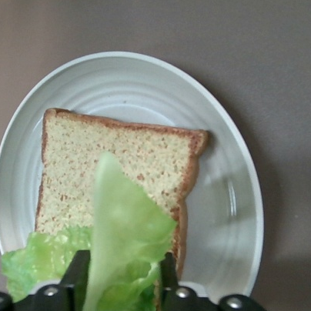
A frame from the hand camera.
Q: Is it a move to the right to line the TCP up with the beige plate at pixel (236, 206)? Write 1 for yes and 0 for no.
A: 1
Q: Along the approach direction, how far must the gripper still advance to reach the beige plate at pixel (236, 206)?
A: About 0.9 centimetres.
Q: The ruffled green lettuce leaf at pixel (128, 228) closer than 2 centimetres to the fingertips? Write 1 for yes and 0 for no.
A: 0
